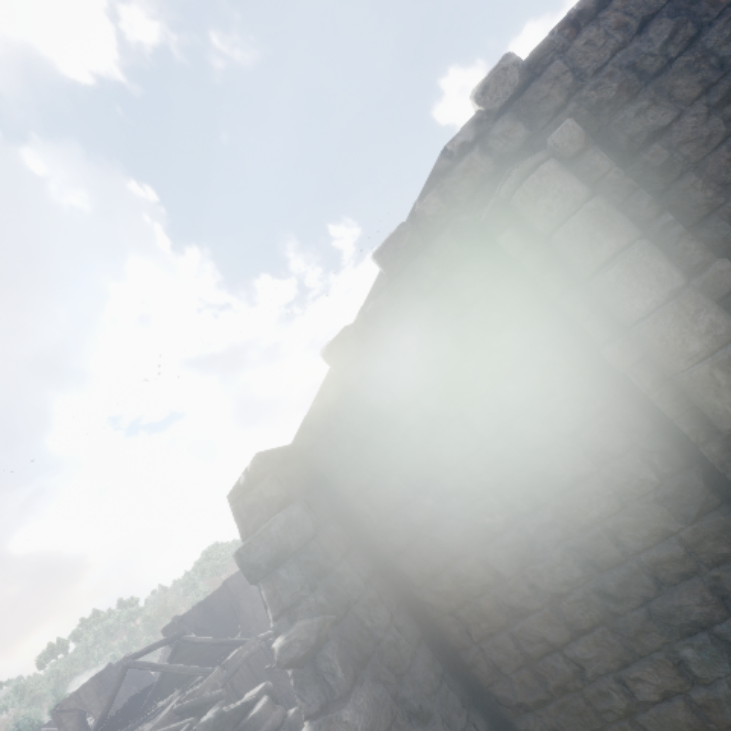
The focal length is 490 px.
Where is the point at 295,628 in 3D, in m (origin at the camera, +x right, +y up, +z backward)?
(-0.76, -2.84, -5.21)

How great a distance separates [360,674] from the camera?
203 inches

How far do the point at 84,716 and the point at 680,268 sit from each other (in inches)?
2178

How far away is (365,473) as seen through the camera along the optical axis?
670 centimetres

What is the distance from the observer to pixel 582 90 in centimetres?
539

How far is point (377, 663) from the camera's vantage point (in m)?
5.43

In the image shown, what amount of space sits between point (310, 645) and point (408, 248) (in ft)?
15.4

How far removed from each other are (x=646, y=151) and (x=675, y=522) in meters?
3.94

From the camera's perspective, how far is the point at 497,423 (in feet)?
19.6

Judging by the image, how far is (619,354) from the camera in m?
5.12

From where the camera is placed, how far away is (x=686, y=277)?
15.7ft

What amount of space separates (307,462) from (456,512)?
2.22 meters

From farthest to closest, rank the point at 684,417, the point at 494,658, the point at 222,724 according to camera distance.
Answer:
the point at 222,724 > the point at 494,658 > the point at 684,417

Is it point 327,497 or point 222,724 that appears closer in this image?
point 327,497

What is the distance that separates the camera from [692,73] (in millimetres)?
5001

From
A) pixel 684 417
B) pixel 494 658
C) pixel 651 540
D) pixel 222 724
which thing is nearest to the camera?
pixel 684 417

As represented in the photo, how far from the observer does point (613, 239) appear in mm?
4823

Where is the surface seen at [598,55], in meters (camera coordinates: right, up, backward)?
(2.49, 3.32, -5.31)

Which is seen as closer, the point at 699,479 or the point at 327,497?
the point at 699,479

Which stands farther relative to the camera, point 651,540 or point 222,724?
point 222,724

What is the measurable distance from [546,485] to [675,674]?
2.36 m

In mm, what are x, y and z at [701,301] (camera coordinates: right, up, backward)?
(3150, 597, -4658)

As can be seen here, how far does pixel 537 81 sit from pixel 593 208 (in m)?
1.81
